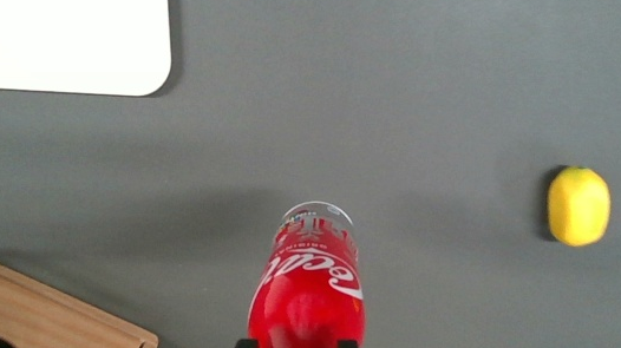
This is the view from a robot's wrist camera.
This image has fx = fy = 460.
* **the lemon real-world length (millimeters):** 77
